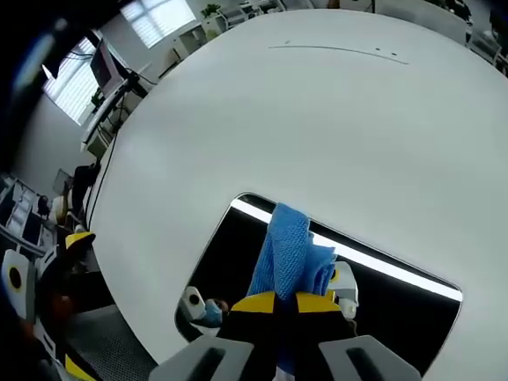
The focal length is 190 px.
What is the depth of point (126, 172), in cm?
27.7
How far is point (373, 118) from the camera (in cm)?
17.1
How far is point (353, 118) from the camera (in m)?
0.18
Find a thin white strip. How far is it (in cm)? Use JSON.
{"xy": [362, 259], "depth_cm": 12.3}
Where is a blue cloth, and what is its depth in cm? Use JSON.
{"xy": [293, 266], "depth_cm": 9.8}
